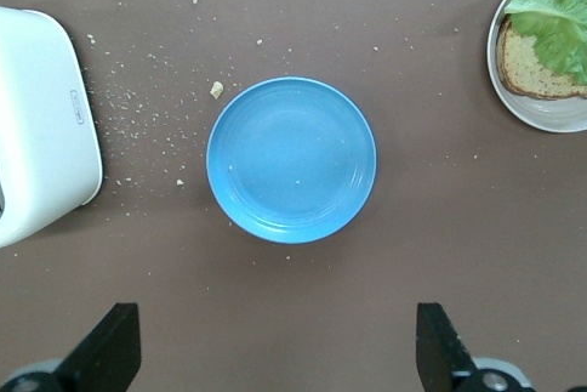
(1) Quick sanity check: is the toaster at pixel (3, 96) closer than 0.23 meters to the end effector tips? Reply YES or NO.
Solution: NO
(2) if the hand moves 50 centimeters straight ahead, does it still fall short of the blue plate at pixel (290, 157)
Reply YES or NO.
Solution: NO
